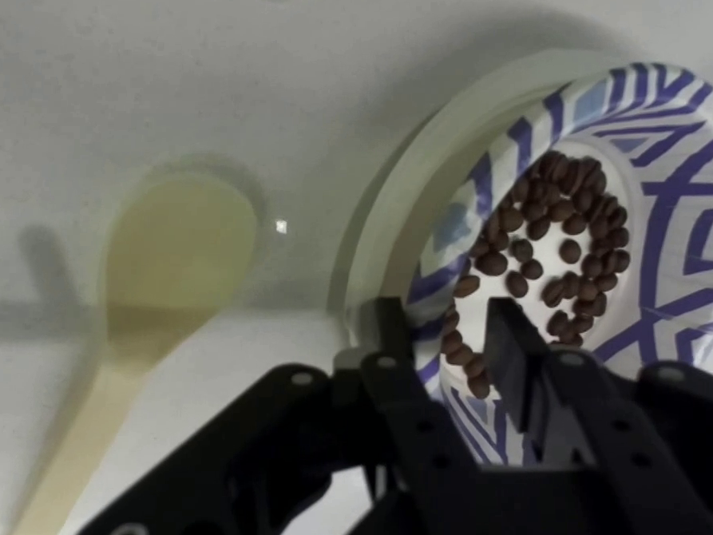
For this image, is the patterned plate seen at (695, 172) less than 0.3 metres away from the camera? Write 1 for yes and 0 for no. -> 1
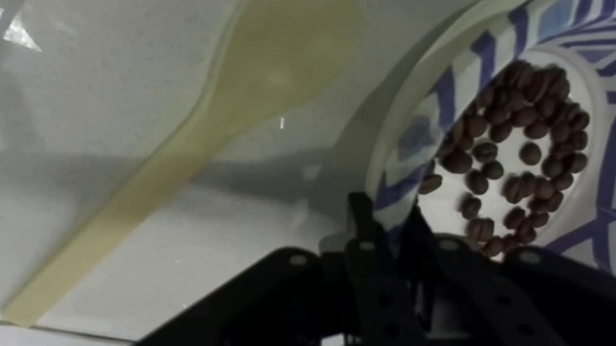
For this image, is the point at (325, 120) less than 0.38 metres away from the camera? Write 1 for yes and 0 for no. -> 1
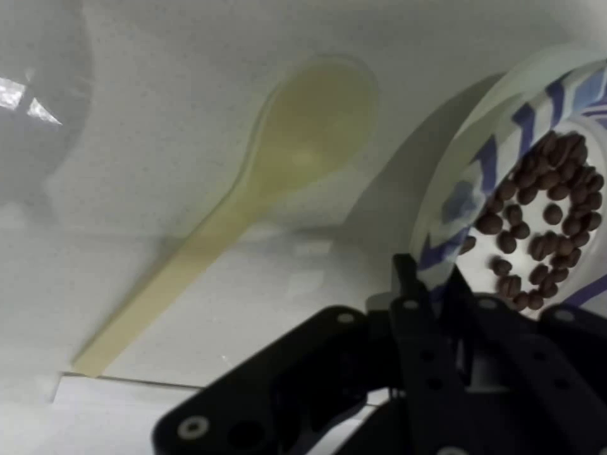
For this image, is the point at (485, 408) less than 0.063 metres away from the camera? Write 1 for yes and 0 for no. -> 0
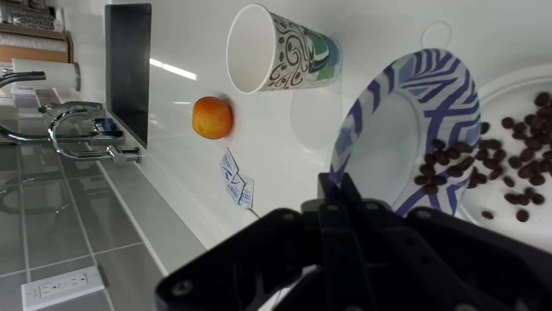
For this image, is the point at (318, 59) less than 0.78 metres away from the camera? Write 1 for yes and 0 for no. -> 1
